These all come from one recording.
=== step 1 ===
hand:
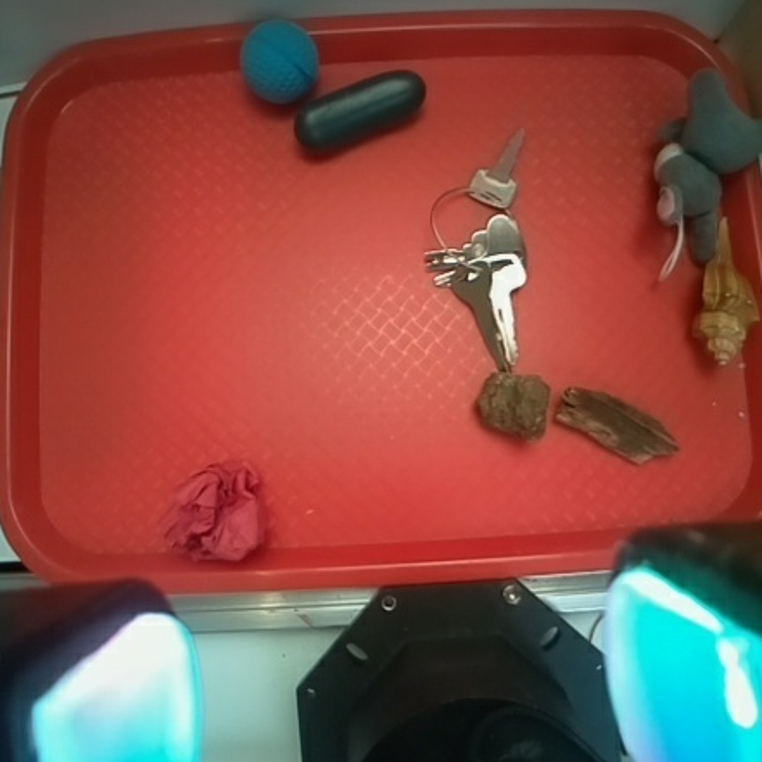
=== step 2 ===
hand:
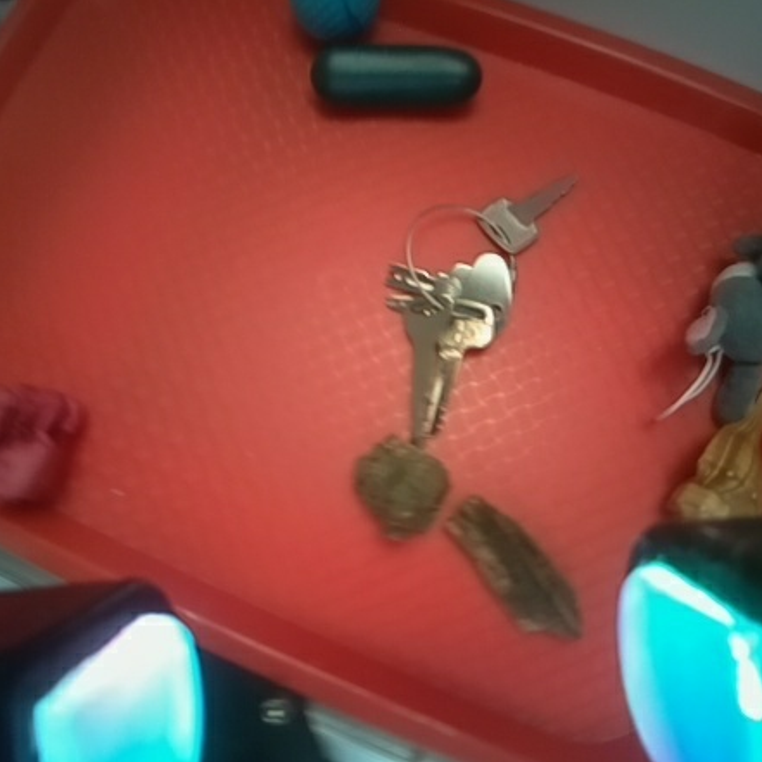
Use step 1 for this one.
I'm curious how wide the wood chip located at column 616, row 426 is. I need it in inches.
I'd say 1.0 inches.
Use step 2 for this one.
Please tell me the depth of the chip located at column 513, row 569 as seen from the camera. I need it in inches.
Somewhere near 8.2 inches.
